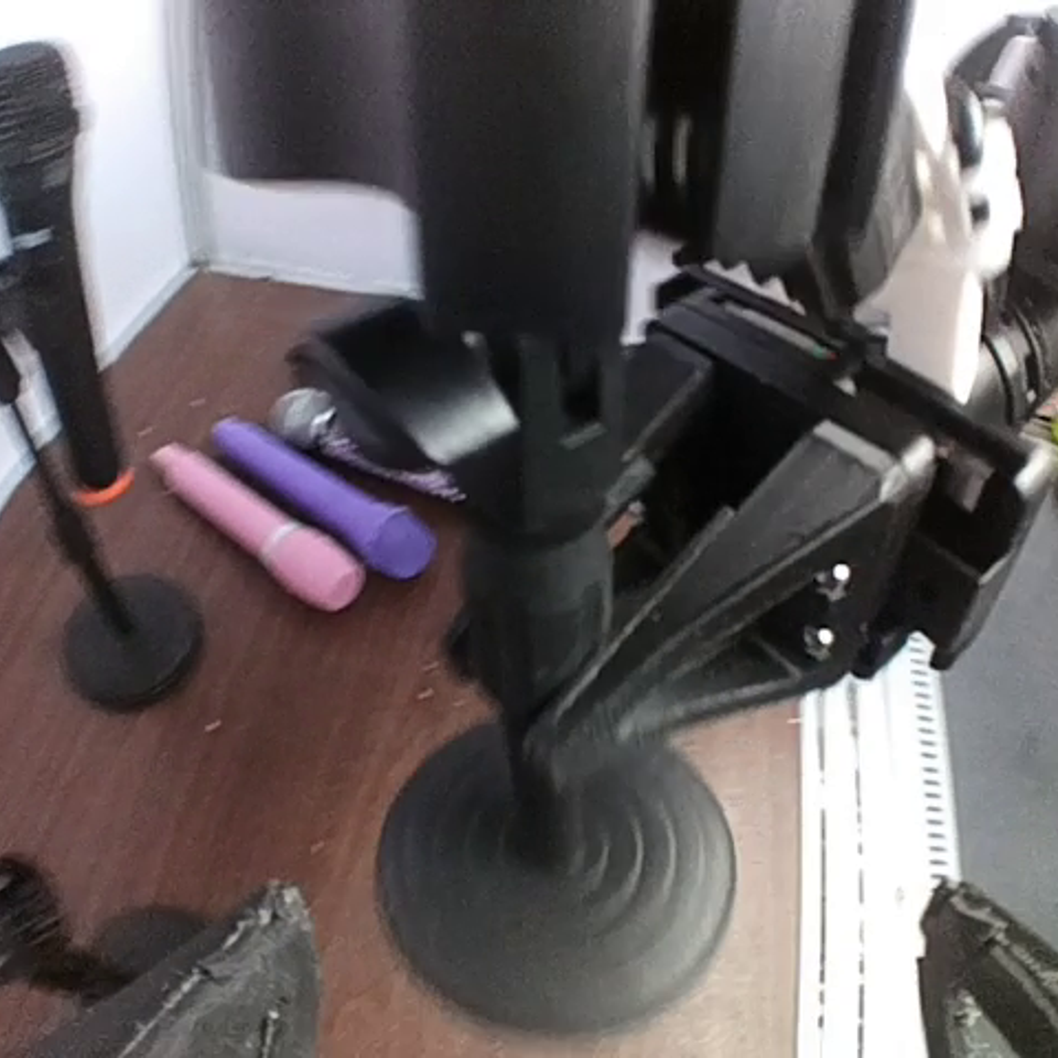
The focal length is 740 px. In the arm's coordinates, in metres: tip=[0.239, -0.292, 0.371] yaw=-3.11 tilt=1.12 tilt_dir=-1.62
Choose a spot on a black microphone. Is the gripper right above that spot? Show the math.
Black microphone: at (27, 120)
Where the gripper would land: (556, 999)
Offset right in the image: about -0.217 m
Offset up in the image: about 0.209 m
Image right, in the arm's axes = (cos(yaw), sin(yaw)) = (cos(-3.11), sin(-3.11)) = (-1.000, -0.032)
Image up, in the arm's axes = (-sin(yaw), cos(yaw)) = (0.032, -1.000)
Move = offset right * image right + offset up * image up = -0.217 * (-1.000, -0.032) + 0.209 * (0.032, -1.000) = (0.224, -0.202) m
Target = tip + move = (0.239, -0.292) + (0.224, -0.202) = (0.463, -0.494) m
Length of the move = sqrt(0.224^2 + (-0.202)^2) = 0.302 m
Lined up (within 0.02 m)? 0.302 >= 0.02, so no
